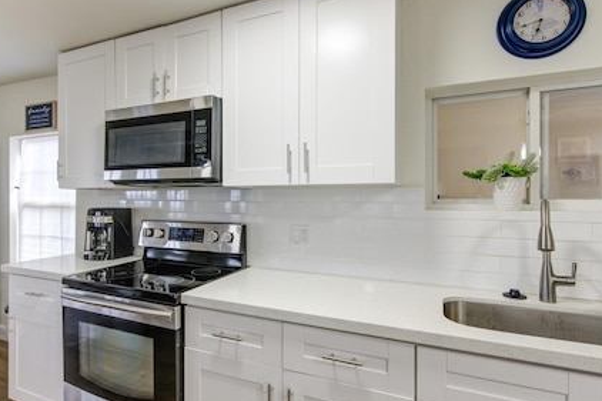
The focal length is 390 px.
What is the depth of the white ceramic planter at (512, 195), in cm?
165.0
